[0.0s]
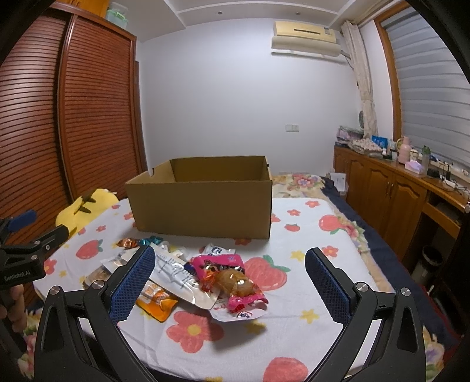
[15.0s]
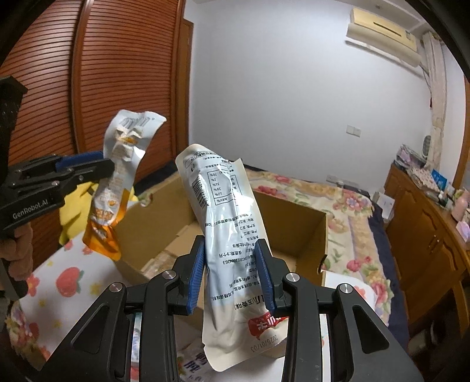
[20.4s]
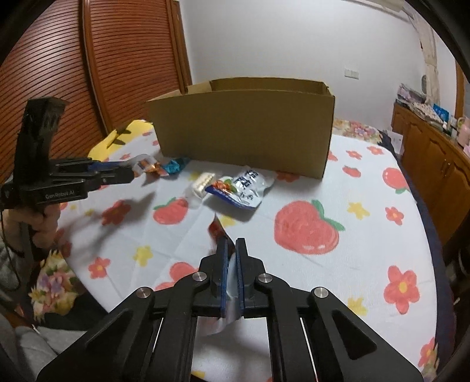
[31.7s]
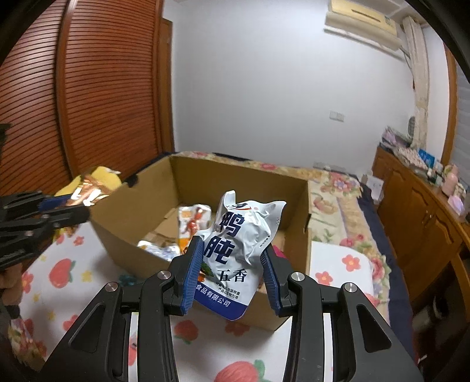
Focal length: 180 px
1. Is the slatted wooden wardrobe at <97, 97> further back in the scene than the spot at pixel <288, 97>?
no
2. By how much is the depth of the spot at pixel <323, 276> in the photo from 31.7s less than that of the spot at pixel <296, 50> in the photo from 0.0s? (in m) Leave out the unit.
1.31
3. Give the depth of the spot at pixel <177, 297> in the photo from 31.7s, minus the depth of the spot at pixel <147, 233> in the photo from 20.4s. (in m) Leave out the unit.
-0.13
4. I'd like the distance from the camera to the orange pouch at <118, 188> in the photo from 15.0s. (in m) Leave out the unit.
0.16
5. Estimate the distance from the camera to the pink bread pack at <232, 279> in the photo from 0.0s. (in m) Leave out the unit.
0.21
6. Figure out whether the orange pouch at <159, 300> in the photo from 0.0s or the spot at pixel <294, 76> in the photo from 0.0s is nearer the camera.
orange pouch at <159, 300> in the photo from 0.0s
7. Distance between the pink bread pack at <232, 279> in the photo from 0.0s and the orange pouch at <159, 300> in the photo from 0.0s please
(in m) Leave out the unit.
0.11
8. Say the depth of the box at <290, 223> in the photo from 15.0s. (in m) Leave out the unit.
0.33
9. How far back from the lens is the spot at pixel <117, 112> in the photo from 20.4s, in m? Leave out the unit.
0.73
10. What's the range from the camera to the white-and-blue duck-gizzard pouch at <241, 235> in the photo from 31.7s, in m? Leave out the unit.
0.11
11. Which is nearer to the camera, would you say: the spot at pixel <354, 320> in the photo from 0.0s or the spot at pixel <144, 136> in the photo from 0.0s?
spot at pixel <354, 320> in the photo from 0.0s
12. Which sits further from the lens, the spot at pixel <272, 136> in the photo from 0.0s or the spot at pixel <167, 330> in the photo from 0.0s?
spot at pixel <272, 136> in the photo from 0.0s
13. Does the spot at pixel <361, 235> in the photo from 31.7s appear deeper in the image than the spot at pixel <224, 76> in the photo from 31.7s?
no
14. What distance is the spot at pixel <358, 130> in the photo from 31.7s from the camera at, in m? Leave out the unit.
1.52
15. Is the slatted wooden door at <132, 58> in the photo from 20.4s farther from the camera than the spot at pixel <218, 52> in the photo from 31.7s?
no
